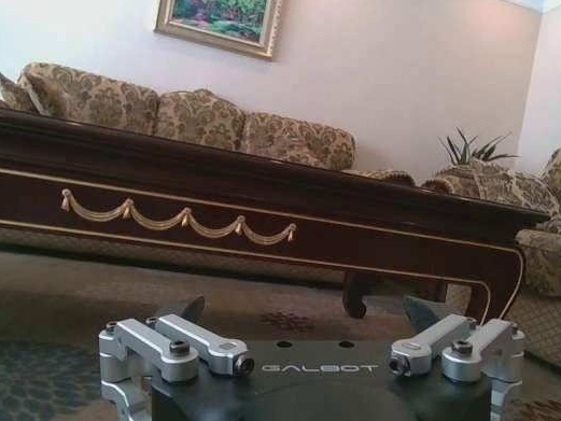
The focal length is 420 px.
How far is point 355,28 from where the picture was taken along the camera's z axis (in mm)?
3102

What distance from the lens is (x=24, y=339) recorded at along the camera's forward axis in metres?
1.019

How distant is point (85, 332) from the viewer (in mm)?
1124

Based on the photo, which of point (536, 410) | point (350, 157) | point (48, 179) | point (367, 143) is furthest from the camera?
point (367, 143)

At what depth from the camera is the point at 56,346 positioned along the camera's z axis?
1.014 metres

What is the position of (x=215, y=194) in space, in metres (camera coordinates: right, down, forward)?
(-0.130, -0.032, 0.849)

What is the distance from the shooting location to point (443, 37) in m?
3.277

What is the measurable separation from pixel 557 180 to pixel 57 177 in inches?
89.30

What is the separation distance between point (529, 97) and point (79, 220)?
3778 millimetres

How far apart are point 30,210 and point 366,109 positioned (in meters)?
2.738

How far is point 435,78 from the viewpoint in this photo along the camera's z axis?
10.753 ft

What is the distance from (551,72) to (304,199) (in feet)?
11.097

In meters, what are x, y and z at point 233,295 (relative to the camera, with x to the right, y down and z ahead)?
(-0.198, 0.356, 1.769)

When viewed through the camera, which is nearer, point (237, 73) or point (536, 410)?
point (536, 410)

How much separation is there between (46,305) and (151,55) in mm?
2003

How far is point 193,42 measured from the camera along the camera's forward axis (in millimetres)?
2841

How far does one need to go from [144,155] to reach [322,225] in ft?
1.277

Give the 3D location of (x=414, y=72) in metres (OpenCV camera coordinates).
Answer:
(1.032, -1.068, 3.232)

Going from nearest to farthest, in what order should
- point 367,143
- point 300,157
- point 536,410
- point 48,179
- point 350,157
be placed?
point 48,179 < point 536,410 < point 300,157 < point 350,157 < point 367,143

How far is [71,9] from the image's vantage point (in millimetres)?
2644

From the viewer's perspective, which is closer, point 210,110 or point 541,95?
point 210,110

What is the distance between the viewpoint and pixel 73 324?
1163 millimetres
